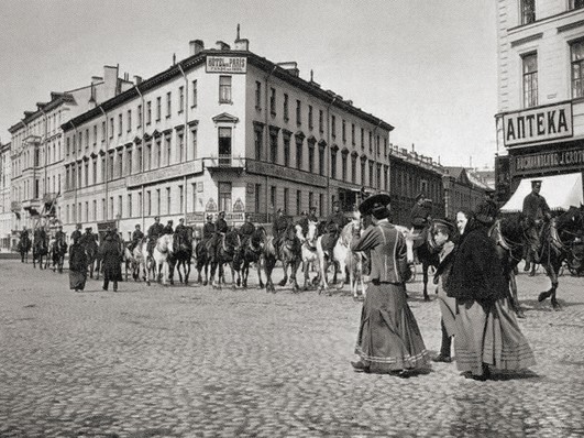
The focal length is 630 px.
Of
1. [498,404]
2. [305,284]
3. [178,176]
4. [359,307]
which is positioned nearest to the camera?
[498,404]

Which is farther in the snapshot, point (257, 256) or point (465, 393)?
point (257, 256)

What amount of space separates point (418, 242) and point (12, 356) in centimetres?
842

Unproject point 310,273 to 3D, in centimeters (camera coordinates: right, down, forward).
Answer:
(81, 235, 2735)

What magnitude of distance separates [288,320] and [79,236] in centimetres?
1123

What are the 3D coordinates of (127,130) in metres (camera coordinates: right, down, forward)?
(-14.18, -7.61, 54.91)

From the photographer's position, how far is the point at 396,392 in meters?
6.05

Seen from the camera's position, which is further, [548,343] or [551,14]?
[551,14]

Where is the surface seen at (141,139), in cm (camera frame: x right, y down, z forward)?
(-1234, -653, 5231)

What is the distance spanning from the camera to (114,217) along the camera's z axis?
56.6 meters

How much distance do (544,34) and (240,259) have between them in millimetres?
15128

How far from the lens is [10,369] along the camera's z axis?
23.9 ft

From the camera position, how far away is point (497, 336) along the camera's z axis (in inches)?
253

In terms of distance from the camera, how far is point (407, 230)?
53.3 feet

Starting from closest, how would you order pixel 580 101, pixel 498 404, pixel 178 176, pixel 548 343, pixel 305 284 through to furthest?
pixel 498 404
pixel 548 343
pixel 305 284
pixel 580 101
pixel 178 176

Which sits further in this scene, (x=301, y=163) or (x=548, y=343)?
(x=301, y=163)

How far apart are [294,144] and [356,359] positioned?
42627 millimetres

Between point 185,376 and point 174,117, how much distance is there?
42.5 m

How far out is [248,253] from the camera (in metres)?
19.3

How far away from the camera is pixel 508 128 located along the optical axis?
25.8 m

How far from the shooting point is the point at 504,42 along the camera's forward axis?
26484 millimetres

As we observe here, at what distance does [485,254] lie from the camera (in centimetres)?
656

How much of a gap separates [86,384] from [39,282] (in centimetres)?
1853
